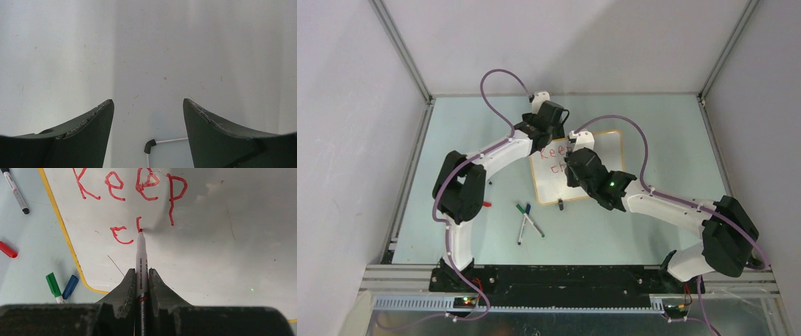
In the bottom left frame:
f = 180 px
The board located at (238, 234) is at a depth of 0.169 metres.
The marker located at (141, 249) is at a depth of 0.154 metres.
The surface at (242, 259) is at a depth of 0.186 metres.
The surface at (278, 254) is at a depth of 0.175 metres.
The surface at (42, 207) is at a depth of 0.338 metres.
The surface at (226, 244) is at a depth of 0.178 metres.
